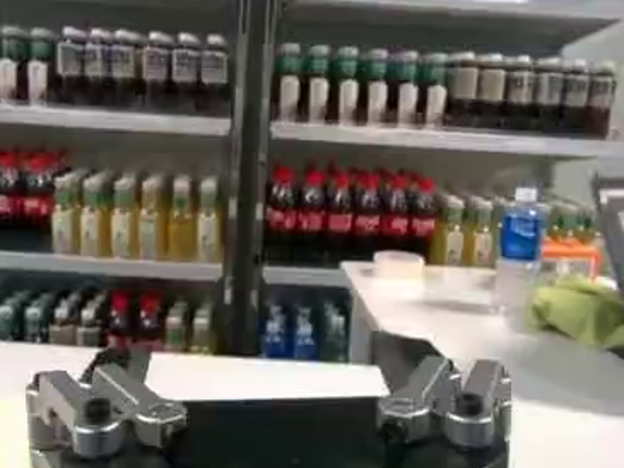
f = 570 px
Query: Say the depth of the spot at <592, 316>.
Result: 851 millimetres, roughly.
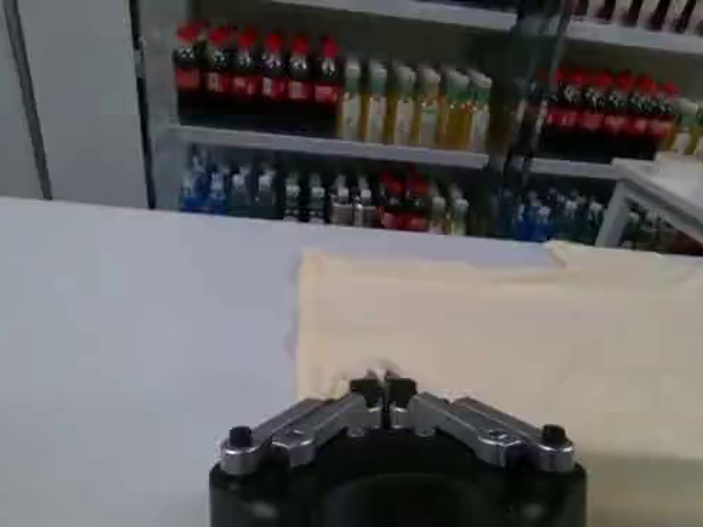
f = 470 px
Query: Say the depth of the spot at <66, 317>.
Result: 387 millimetres, roughly.
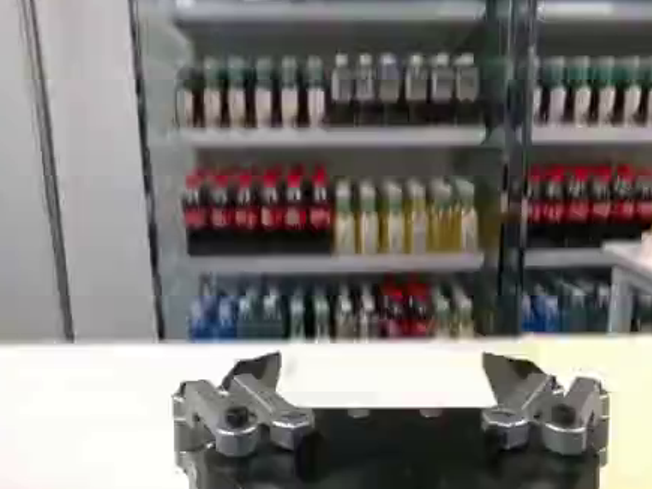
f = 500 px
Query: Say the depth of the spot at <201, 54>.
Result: 1677 millimetres, roughly.
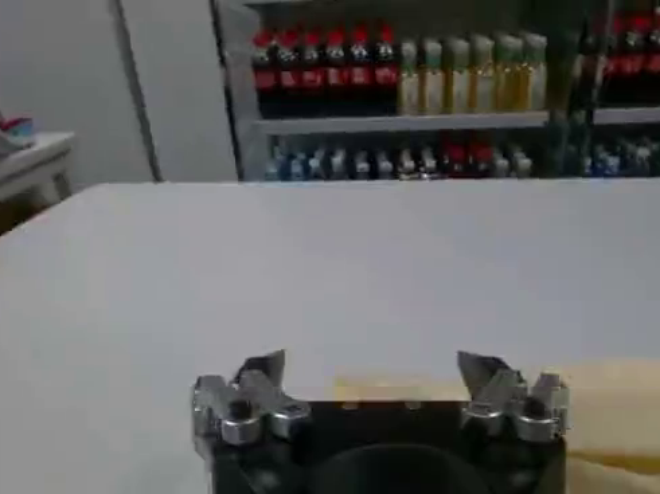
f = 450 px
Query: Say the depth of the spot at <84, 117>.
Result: 2065 millimetres, roughly.
